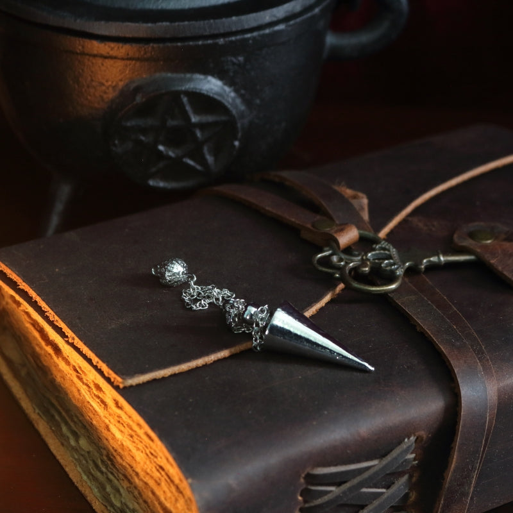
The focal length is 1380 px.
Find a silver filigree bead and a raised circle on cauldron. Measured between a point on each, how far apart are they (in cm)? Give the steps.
Silver filigree bead: pixel (172, 272), depth ≈ 49.7 cm
Raised circle on cauldron: pixel (176, 133), depth ≈ 56.5 cm
Offset across the image ≈ 5.6 cm
Depth offset = 56.5 − 49.7 = 6.8 cm
Straight-line distance = √(offset across the image² + depth offset²) = √(5.6² + 6.8²) = 8.8 cm
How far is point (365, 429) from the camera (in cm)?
45.6
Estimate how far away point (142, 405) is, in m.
0.449
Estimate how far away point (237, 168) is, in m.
0.597
